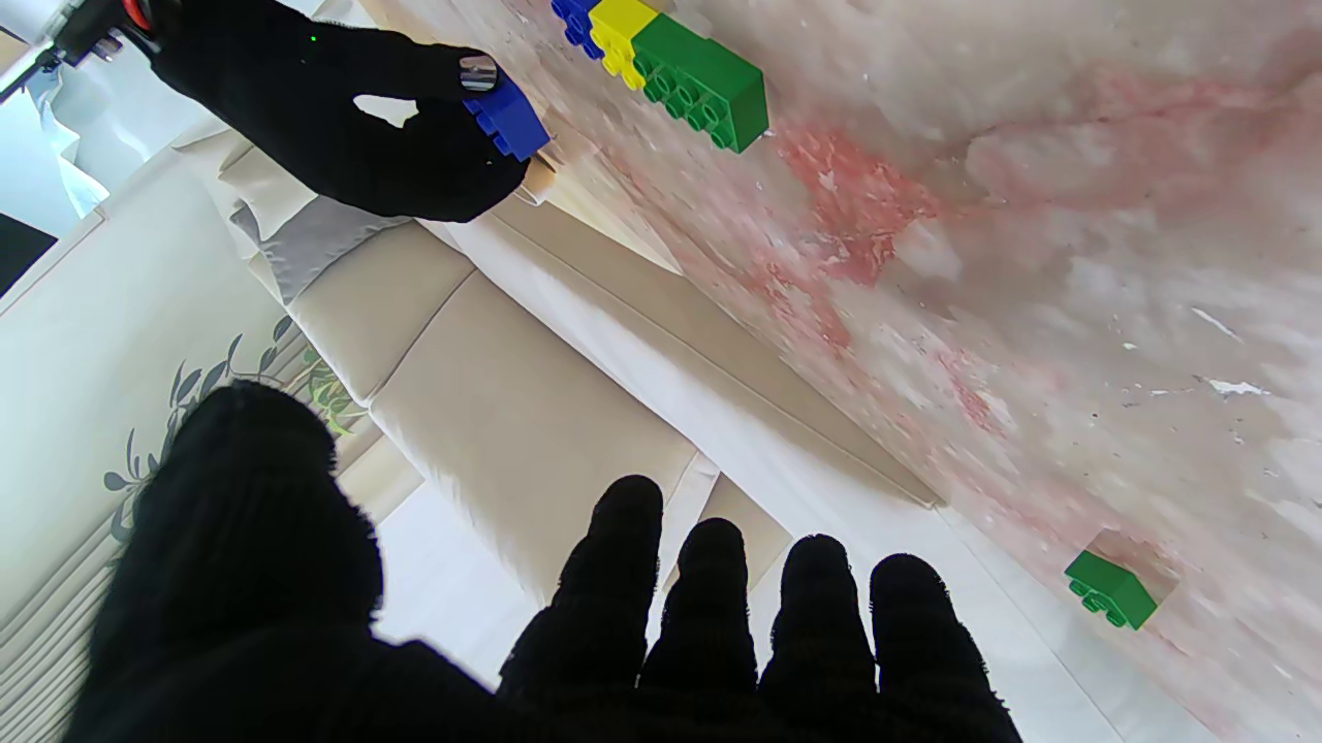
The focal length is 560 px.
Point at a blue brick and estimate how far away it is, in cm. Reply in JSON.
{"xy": [502, 109], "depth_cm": 26.2}
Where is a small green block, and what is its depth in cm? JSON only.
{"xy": [1108, 586], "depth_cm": 32.3}
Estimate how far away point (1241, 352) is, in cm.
15.1
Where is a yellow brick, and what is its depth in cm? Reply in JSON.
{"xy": [612, 32], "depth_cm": 24.9}
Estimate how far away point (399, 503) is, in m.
0.621
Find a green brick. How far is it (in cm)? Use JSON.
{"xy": [709, 89], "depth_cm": 22.5}
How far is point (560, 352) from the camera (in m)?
0.632
